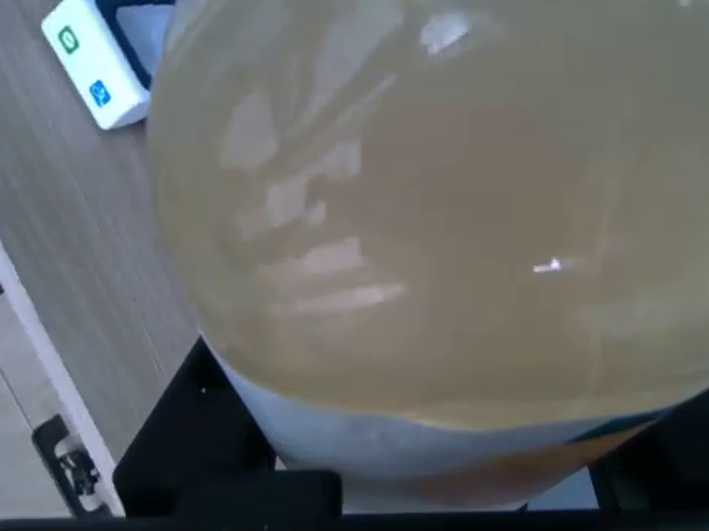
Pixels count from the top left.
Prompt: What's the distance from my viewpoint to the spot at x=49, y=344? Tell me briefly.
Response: In camera coordinates, the spot at x=49, y=344 has a depth of 35.3 centimetres.

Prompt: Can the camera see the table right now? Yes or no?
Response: Yes.

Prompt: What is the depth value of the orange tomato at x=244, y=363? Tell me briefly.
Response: The camera can't see the orange tomato from here.

